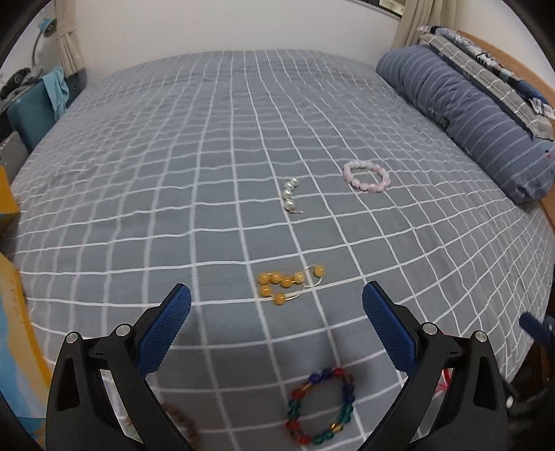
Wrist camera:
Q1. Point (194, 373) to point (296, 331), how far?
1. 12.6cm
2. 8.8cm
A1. 2

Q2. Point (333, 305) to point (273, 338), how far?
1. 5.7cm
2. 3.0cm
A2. 1

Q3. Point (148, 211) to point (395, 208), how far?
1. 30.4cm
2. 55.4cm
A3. 1

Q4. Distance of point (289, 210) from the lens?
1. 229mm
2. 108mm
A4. 1

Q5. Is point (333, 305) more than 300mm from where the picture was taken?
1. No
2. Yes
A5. 1

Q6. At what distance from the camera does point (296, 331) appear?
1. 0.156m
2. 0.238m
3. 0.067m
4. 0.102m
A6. 1

